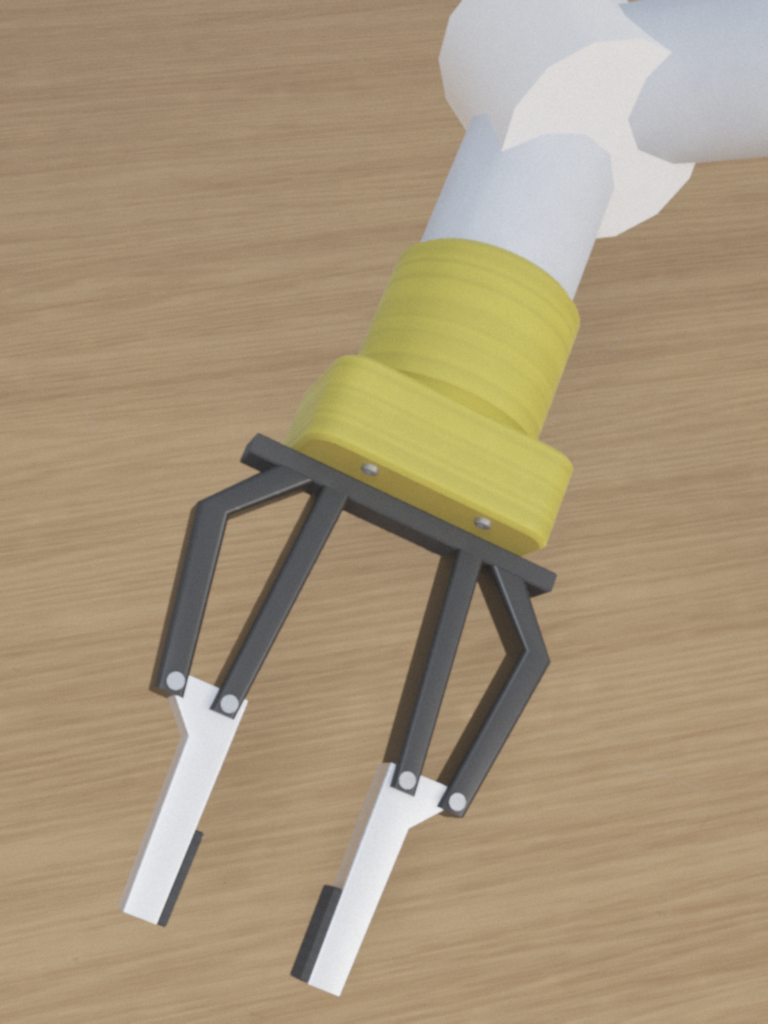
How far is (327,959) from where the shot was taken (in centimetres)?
36.6

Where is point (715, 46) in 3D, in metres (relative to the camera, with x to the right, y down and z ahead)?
(0.092, -0.129, 0.398)

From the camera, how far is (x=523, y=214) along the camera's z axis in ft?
1.322

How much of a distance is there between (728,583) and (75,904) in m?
0.297

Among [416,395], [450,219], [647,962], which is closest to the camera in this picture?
[416,395]

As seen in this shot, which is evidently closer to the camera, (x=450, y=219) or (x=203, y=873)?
(x=450, y=219)

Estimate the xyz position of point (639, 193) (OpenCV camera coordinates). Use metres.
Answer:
(0.077, -0.095, 0.430)

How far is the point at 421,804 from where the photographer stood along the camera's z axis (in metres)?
0.381

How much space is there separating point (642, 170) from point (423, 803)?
0.195 metres

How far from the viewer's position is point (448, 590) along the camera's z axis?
1.286 feet

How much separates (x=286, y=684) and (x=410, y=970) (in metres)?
0.134

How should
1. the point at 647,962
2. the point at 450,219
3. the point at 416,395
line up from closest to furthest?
1. the point at 416,395
2. the point at 450,219
3. the point at 647,962

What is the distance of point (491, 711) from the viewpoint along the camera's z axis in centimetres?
39.0

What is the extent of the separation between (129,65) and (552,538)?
1.835 feet

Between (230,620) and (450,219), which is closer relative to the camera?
(450,219)

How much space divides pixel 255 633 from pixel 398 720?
0.049 meters

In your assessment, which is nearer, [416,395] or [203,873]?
[416,395]

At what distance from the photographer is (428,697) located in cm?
38.4

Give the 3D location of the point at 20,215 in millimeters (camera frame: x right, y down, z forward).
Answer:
(-214, -174, 844)

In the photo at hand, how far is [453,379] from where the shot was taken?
383 mm

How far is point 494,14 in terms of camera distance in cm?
43.2

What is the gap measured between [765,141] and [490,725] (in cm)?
18.2

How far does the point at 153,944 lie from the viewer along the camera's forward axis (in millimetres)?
474
